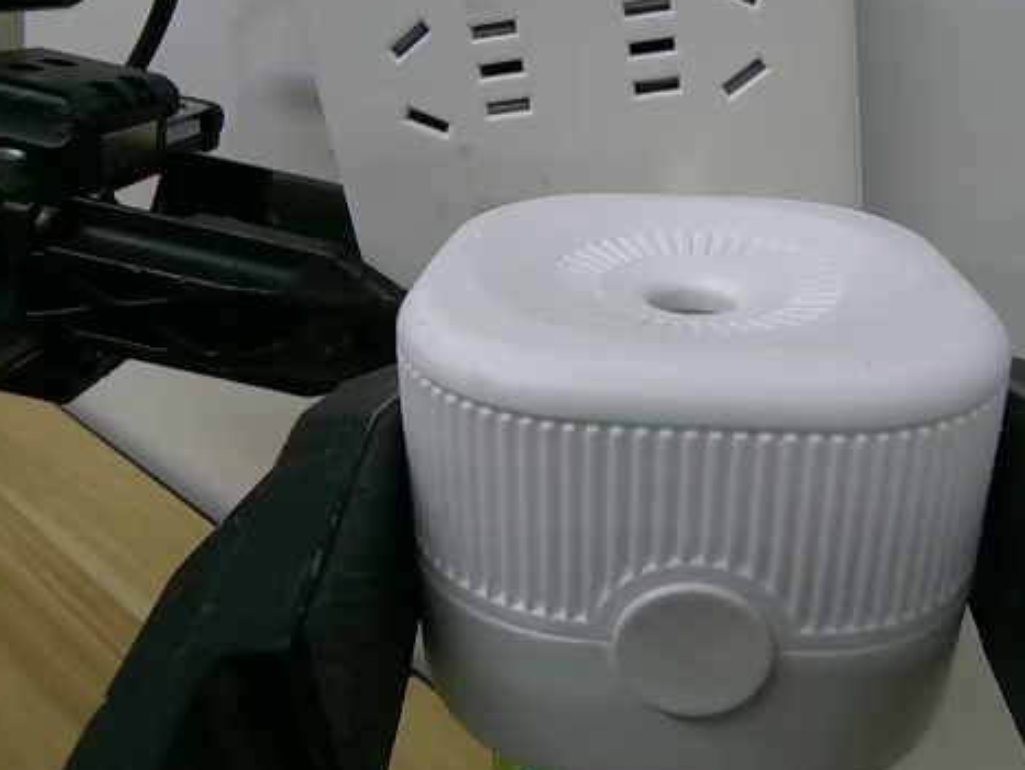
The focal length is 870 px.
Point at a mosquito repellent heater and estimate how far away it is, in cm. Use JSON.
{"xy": [700, 467], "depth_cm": 6.6}
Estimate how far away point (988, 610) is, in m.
0.08
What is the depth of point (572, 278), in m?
0.09
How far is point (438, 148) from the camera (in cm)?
13.3
